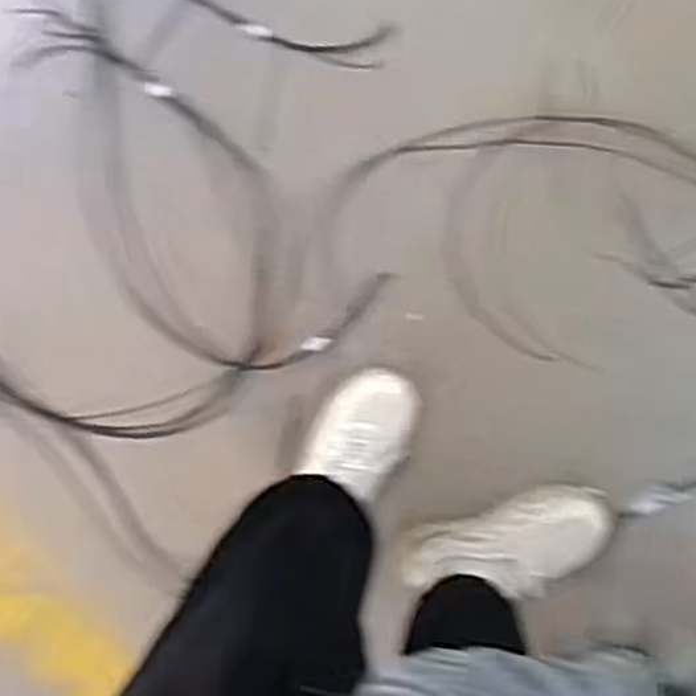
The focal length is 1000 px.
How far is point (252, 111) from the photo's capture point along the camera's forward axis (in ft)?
3.791

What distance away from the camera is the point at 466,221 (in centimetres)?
115.3

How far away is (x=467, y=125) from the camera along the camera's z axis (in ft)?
3.724

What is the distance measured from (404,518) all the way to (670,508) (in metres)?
0.305

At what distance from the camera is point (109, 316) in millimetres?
1197

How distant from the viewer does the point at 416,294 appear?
3.827 feet

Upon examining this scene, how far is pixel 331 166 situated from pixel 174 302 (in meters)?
0.247

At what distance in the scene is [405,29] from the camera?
111.8 cm

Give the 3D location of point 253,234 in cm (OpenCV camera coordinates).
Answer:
(-11.2, -13.3, 117.5)

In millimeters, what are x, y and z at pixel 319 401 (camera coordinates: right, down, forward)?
(-33, 62, 1156)

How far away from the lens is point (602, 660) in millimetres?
326

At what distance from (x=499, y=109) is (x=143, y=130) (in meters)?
0.409

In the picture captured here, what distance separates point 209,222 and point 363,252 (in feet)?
0.607

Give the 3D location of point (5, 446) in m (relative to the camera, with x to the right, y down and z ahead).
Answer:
(-0.420, 0.121, 1.207)

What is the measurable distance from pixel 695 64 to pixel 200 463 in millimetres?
713

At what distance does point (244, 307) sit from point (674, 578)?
589 millimetres

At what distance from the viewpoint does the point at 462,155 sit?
3.744 ft

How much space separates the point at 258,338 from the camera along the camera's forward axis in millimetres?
1168
